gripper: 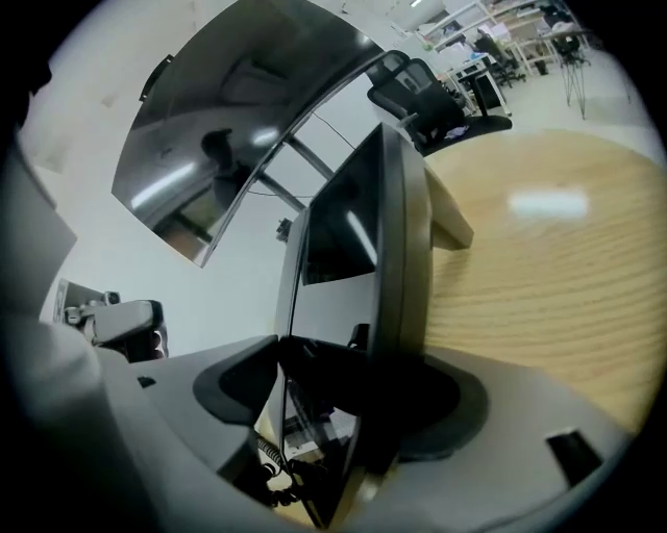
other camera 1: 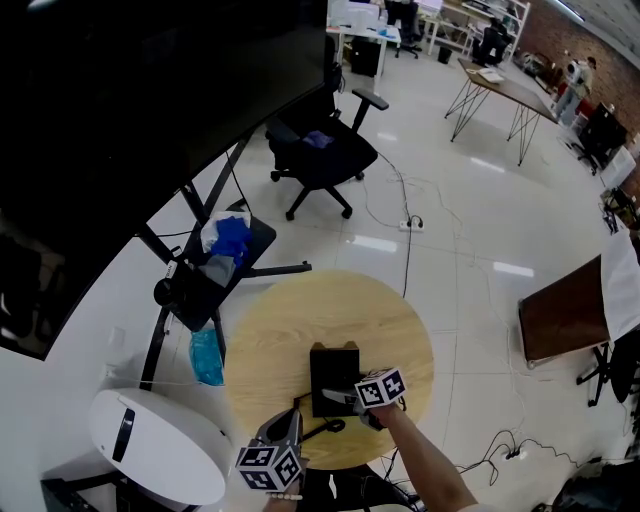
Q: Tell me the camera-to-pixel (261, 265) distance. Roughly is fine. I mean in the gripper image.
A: about 807 mm
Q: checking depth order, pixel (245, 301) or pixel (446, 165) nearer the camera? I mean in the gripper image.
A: pixel (446, 165)
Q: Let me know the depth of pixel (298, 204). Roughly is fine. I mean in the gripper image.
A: about 656 mm
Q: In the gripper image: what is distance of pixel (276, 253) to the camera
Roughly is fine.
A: about 839 mm
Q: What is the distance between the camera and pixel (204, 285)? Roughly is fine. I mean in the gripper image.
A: about 700 mm
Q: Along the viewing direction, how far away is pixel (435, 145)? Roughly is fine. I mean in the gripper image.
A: about 716 mm
